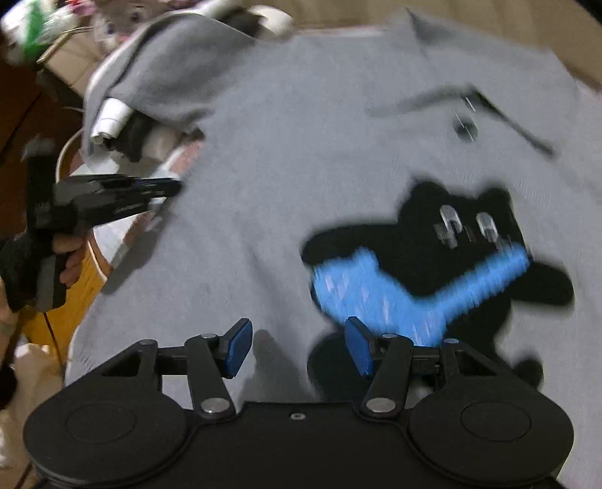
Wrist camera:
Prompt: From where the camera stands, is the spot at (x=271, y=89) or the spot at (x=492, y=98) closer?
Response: Should be the spot at (x=492, y=98).

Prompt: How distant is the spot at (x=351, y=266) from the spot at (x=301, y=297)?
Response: Close to 44 millimeters.

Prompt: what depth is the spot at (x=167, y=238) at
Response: Depth: 294 millimeters.

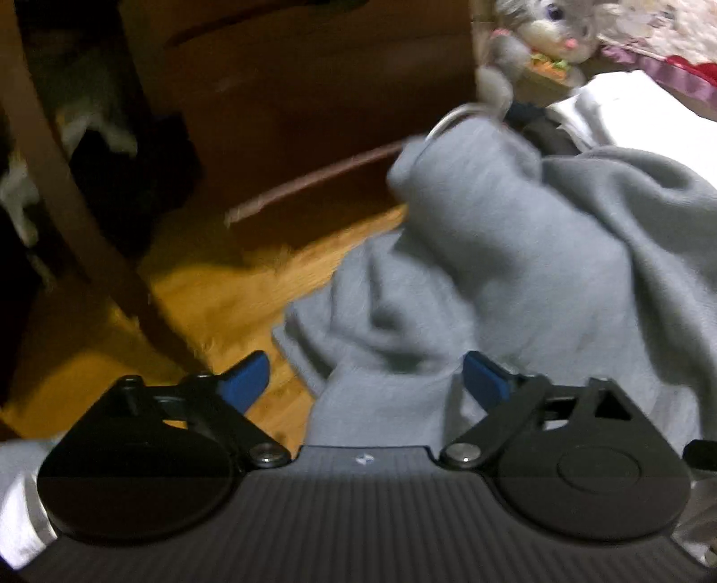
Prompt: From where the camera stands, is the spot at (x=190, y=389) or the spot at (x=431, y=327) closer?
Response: Should be the spot at (x=190, y=389).

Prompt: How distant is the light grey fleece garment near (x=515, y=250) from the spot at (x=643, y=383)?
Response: Close to 146 millimeters.

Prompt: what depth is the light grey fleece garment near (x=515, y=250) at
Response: Depth: 166 millimeters.

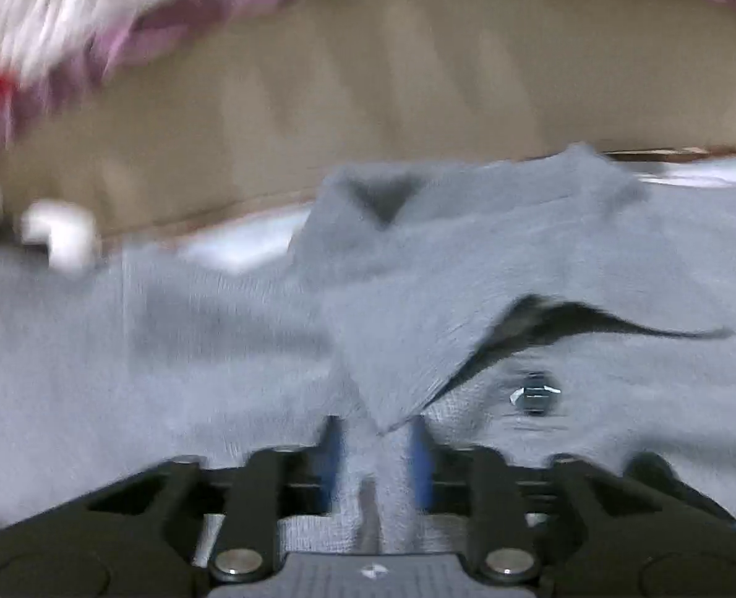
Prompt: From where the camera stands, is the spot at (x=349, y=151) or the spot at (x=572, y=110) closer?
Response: Should be the spot at (x=572, y=110).

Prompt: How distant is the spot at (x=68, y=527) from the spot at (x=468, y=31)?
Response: Close to 395 millimeters.

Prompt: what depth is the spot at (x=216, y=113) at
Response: Depth: 400 millimeters.

